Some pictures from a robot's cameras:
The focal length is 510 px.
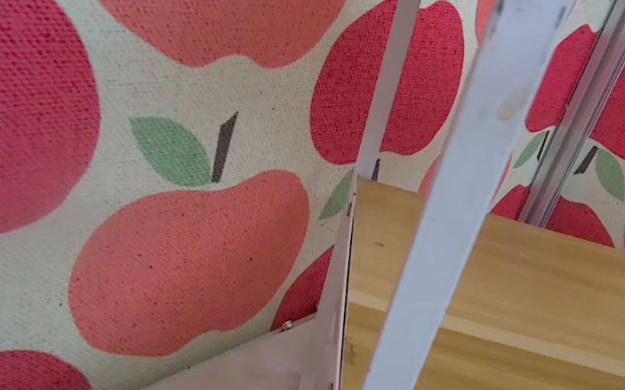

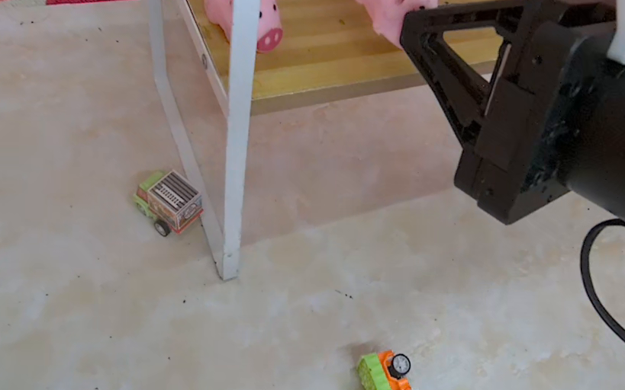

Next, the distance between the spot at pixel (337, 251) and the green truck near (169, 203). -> Estimated: 13.4 cm.
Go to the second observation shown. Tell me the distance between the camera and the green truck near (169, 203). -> Maybe 36.3 cm.
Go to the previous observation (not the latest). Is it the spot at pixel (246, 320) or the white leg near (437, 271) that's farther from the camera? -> That's the spot at pixel (246, 320).
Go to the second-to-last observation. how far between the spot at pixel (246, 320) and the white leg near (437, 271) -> Around 34.2 cm.
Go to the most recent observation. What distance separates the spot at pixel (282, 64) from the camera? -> About 27.4 cm from the camera.
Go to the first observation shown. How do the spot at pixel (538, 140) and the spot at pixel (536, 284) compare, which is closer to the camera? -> Should be the spot at pixel (536, 284).
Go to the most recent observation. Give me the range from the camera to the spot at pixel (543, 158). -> 17.3 cm from the camera.
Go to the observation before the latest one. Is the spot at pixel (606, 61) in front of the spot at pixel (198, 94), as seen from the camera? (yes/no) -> no
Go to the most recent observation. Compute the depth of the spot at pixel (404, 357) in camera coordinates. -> I'd say 33.6 cm.
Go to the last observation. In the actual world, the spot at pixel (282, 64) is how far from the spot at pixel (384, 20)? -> Around 5.9 cm.
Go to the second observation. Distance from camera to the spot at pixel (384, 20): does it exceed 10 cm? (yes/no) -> yes
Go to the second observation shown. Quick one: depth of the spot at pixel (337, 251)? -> 40.9 cm or so.
